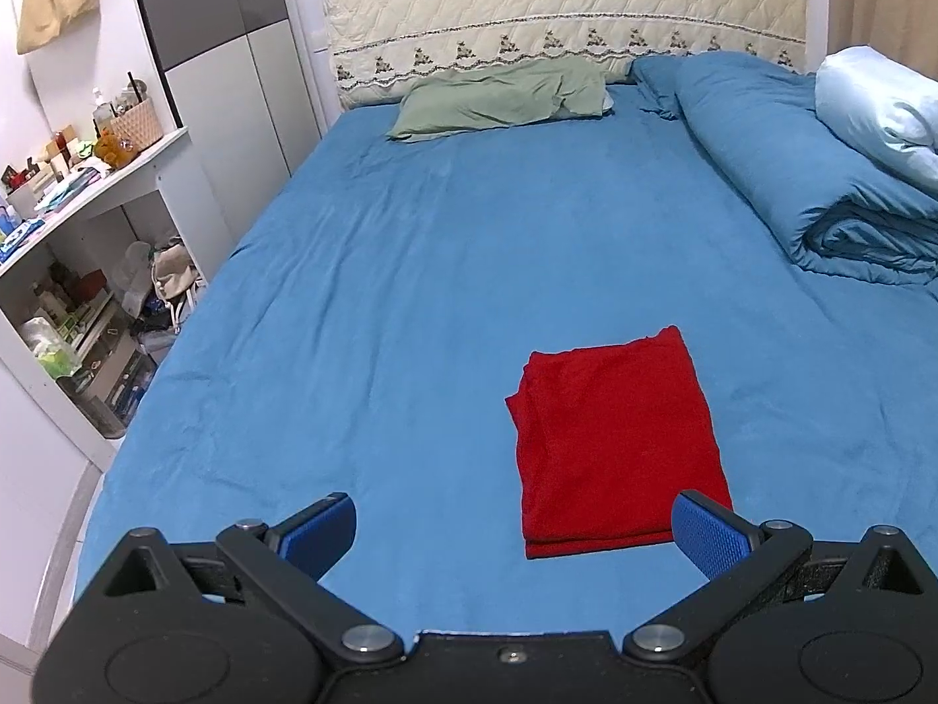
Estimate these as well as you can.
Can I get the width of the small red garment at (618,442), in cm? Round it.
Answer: About 23 centimetres across.
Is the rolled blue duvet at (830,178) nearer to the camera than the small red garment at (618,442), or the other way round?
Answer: Looks like the small red garment.
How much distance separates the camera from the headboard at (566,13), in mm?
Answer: Roughly 1342 millimetres from the viewpoint.
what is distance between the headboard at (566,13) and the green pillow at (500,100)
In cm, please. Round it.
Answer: Just about 51 centimetres.
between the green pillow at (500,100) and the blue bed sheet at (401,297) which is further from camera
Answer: The green pillow is deeper.
